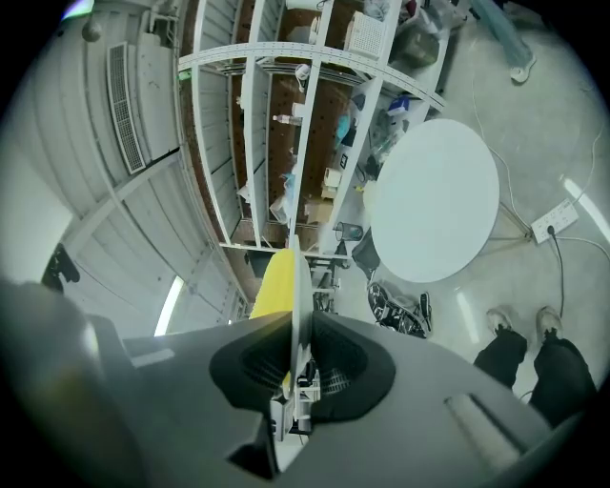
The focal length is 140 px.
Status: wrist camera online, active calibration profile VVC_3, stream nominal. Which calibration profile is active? The active calibration profile is VVC_3.
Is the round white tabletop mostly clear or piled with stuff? Clear, nothing on it
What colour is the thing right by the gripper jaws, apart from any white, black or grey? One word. Yellow
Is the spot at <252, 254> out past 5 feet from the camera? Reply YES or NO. YES.
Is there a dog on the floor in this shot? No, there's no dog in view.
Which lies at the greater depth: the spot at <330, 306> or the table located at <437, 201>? spot at <330, 306>
